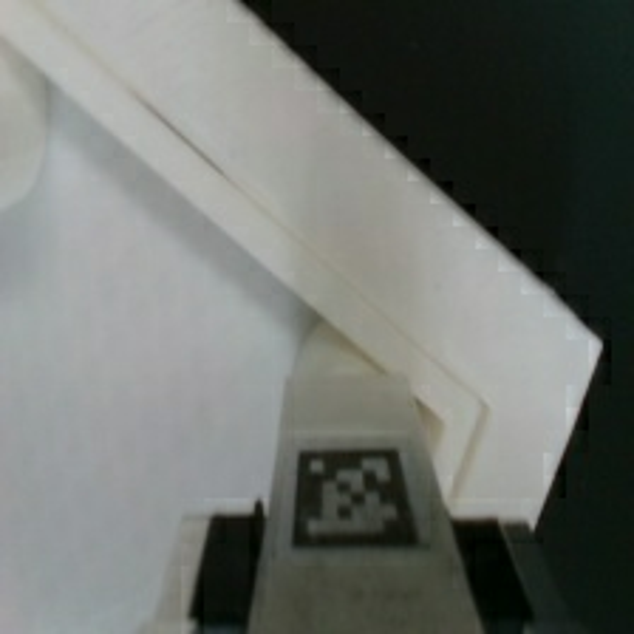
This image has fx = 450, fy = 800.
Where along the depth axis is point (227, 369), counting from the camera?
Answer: Depth: 14.2 cm.
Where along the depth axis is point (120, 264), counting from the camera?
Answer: Depth: 13.8 cm.
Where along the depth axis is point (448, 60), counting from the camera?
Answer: Depth: 12.6 cm.
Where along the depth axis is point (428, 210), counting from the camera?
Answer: Depth: 10.6 cm.
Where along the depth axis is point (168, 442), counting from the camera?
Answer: Depth: 14.7 cm.
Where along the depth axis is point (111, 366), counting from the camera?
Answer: Depth: 14.4 cm.
